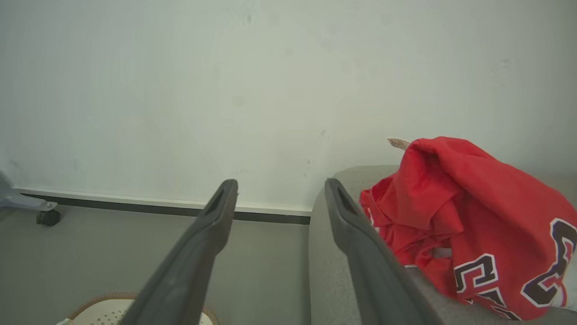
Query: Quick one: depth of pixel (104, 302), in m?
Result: 0.414 m
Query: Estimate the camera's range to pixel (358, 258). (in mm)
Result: 70 mm
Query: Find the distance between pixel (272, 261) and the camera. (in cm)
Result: 65.0 cm
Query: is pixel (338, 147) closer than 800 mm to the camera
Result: yes
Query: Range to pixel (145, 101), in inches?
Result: 21.8 in
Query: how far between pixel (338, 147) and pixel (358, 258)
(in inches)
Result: 21.1 in
